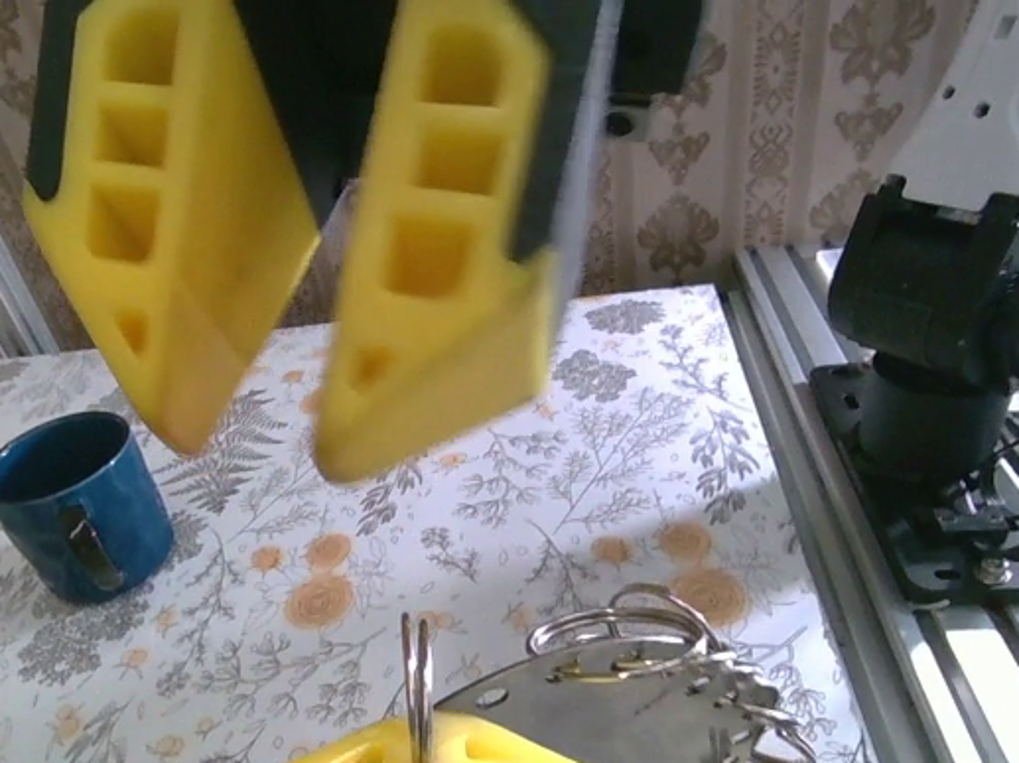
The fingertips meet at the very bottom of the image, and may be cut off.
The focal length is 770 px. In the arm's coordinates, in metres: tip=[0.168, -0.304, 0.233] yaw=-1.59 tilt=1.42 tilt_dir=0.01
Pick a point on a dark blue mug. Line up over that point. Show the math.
Dark blue mug: at (71, 503)
Going straight down, the gripper lands: below the picture
Error right in the picture ≈ -0.216 m
Error up in the picture ≈ 0.267 m
Picture right, in the arm's axes = (cos(yaw), sin(yaw)) = (cos(-1.59), sin(-1.59)) = (-0.019, -1.000)
Picture up, in the arm's axes = (-sin(yaw), cos(yaw)) = (1.000, -0.019)
Move = error right × picture right + error up × picture up = -0.216 × (-0.019, -1.000) + 0.267 × (1.000, -0.019) = (0.271, 0.211) m
Goal = tip + move = (0.168, -0.304) + (0.271, 0.211) = (0.439, -0.093) m
Distance to move = √(0.271² + 0.211²) = 0.343 m
Lined up before moving (within 0.02 m)? 0.343 ≥ 0.02, so no
